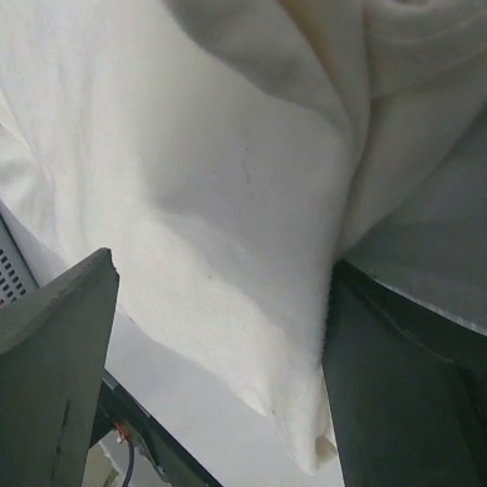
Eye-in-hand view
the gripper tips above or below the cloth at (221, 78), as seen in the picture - below
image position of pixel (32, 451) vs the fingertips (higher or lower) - lower
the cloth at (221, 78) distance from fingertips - 2 inches
